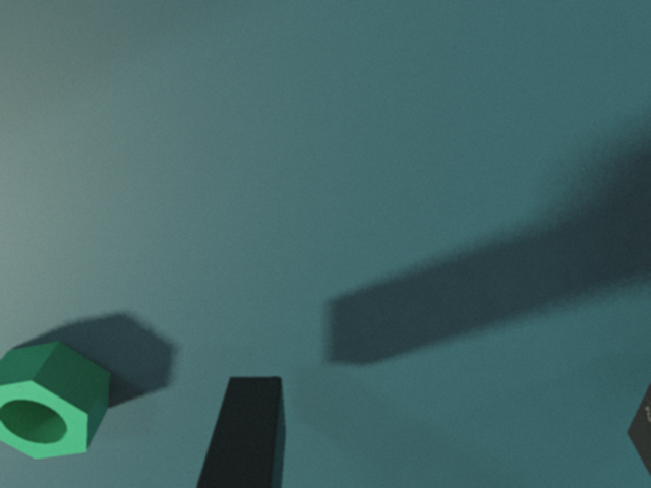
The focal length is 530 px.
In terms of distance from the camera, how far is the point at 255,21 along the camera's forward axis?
0.220 ft

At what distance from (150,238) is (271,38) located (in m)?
0.038

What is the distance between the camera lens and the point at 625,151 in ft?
0.241

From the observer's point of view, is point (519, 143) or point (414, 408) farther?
point (414, 408)

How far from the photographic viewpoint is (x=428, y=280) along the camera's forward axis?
0.285 feet

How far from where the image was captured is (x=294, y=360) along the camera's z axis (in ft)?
0.323

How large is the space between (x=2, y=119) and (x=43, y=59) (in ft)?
0.039

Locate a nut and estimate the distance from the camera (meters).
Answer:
[57,388], 0.093 meters

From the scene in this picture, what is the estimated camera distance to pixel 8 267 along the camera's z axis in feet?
0.297

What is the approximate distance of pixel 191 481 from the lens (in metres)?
0.120

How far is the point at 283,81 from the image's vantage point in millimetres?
71

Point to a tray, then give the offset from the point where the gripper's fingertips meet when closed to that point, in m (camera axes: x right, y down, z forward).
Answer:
(336, 232), offset (-0.021, -0.029, -0.007)

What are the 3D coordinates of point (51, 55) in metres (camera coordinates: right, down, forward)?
(-0.037, -0.025, 0.071)

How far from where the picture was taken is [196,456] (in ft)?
0.379

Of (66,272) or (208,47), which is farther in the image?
(66,272)

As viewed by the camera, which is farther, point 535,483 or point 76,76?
point 535,483

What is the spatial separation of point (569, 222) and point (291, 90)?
1.79 inches

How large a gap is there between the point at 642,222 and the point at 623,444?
0.052 meters

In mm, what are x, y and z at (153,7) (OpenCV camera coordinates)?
(-22, -30, 67)
